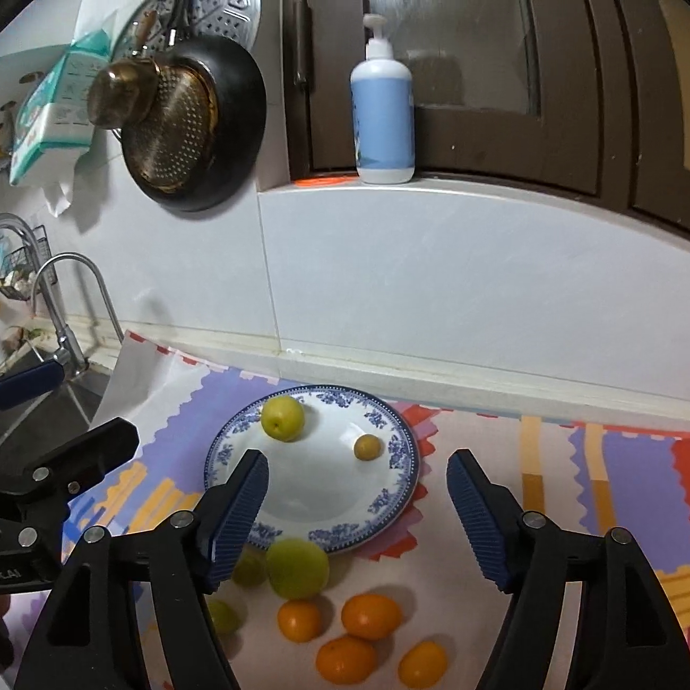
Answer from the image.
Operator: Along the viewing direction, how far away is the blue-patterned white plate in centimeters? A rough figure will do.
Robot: 29
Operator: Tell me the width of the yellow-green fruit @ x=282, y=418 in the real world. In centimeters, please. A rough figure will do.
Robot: 5
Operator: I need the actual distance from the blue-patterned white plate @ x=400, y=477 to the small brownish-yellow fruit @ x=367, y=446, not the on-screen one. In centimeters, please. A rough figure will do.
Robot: 5
